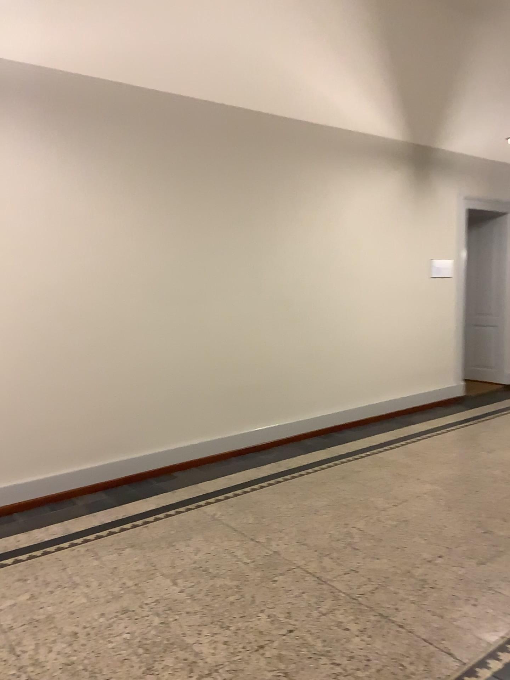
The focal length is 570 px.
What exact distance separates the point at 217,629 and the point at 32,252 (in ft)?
8.83

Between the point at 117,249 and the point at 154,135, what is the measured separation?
951 millimetres

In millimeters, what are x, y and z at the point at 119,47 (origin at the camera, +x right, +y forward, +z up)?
(-989, 4168, 2096)

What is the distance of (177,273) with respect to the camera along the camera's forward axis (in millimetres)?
4621

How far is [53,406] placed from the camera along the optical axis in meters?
4.04

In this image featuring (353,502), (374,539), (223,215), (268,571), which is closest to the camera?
(268,571)

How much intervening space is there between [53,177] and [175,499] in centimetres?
240

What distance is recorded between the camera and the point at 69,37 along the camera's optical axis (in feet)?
12.9

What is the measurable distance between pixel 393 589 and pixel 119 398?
2.45 meters

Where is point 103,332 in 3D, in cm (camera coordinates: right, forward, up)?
(-113, 425, 0)

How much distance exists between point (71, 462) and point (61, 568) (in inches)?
46.6

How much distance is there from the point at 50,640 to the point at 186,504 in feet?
4.94

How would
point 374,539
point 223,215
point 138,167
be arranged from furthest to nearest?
1. point 223,215
2. point 138,167
3. point 374,539

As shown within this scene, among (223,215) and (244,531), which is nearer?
(244,531)

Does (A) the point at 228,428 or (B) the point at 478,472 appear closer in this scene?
(B) the point at 478,472

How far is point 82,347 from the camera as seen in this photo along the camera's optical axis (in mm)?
4156

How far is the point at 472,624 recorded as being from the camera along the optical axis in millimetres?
2527

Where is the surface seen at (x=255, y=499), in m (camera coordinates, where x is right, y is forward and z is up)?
(0.01, 3.98, -1.17)

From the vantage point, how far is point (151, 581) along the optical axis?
2.90m

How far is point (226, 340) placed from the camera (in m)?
4.92

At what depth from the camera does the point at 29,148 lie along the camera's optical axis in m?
3.83

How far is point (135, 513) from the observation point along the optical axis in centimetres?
377
